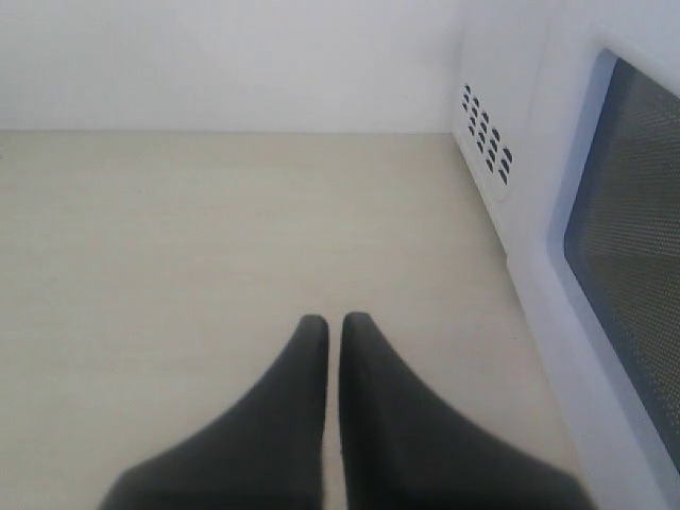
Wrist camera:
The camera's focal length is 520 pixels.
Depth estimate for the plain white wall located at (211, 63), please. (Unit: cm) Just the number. 60.1
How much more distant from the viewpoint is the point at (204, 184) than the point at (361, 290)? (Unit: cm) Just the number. 14.1
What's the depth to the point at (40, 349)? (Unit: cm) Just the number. 36.1
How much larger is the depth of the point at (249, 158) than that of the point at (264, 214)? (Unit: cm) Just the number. 10.0
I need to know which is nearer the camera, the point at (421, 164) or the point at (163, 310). point at (163, 310)
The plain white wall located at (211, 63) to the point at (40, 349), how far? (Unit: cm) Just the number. 36.7
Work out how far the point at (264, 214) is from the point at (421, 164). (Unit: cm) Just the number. 19.8
